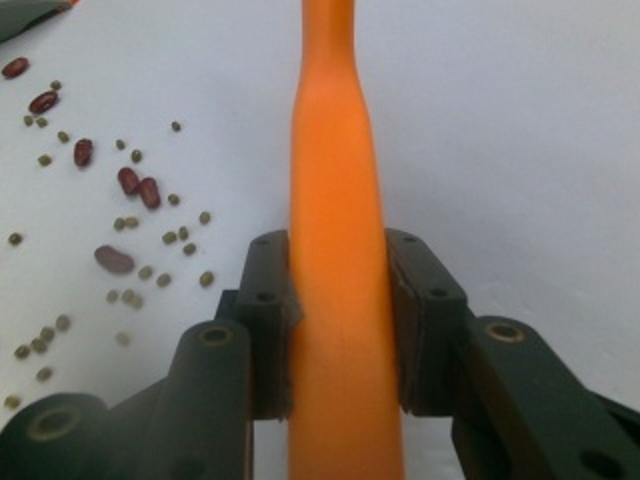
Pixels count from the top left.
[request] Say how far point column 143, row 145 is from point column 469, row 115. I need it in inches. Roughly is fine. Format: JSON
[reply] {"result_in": 6}
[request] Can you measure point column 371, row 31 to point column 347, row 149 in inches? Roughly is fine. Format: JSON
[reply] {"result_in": 7}
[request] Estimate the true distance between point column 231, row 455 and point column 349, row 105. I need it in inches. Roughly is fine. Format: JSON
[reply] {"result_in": 3}
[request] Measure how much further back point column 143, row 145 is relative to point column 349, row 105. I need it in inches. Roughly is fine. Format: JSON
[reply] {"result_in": 4}
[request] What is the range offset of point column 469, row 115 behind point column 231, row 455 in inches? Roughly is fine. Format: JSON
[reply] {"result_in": 6}
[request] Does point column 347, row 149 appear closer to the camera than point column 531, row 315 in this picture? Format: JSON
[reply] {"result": true}
